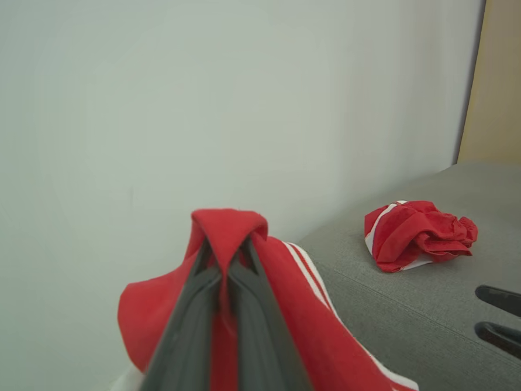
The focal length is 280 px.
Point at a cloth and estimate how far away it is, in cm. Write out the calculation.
Pixel: (417, 236)
Edges: (365, 242), (471, 220)
Size in the image = sqrt((471 - 365)^2 + (242 - 220)^2) = 108 px
Real size ≈ 18.8 cm
Depth = focal length * real size / size in the image = 280 * 18.8 / 108 = 48.7 cm
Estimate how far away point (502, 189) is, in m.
0.726
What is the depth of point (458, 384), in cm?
37.1
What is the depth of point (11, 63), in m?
0.372
